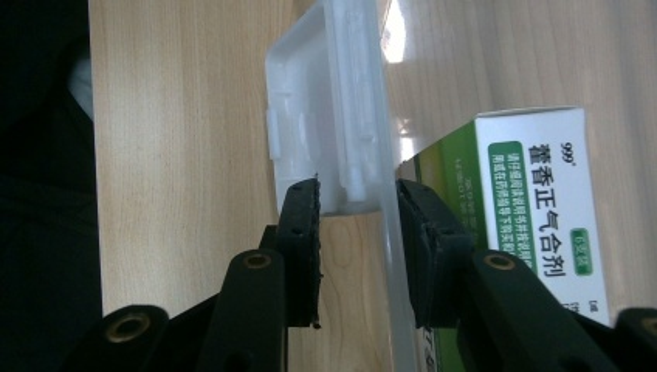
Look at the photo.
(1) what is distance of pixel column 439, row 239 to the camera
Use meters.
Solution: 0.070 meters
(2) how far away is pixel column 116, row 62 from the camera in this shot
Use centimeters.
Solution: 18.9 centimeters
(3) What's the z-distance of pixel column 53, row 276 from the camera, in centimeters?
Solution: 22.4 centimeters
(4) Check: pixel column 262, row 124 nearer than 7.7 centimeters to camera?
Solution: No
